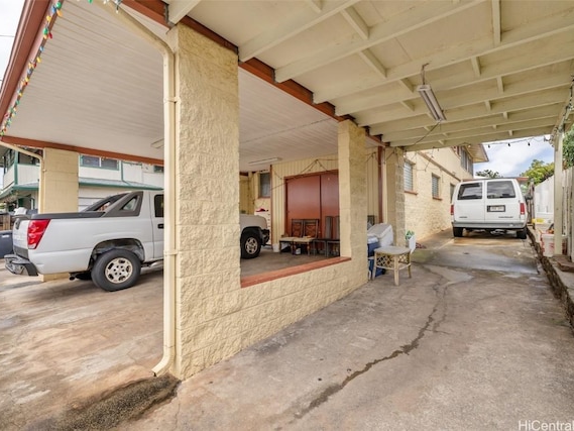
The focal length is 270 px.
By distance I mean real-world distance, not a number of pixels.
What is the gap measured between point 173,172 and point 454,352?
119 inches

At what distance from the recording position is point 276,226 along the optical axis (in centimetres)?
921

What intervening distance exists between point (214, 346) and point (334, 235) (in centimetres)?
576

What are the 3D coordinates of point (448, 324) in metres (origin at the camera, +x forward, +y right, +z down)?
(3.23, 1.88, 1.27)

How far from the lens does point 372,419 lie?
1.75 metres

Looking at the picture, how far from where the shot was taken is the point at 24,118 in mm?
4256

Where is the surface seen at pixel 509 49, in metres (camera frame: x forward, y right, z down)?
(3.06, 2.45, -1.82)

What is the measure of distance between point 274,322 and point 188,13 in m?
3.12

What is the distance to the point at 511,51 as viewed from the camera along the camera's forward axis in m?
3.08

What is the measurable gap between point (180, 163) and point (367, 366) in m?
2.35

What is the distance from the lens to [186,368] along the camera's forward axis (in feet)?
7.24

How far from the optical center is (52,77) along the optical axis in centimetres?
311

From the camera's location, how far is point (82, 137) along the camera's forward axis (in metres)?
5.35

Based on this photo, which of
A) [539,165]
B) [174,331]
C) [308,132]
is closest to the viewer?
[174,331]

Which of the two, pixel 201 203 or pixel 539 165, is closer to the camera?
pixel 201 203

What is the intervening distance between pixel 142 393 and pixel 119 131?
15.9 feet

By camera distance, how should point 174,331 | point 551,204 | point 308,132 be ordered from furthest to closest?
point 551,204, point 308,132, point 174,331

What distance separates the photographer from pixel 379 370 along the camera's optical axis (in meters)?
2.30

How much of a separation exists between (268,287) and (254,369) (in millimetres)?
838

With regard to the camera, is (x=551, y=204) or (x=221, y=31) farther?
(x=551, y=204)

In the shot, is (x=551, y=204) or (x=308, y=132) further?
(x=551, y=204)

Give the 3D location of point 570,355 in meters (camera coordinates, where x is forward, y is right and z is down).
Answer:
(2.49, 2.52, 1.25)

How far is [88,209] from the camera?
503cm
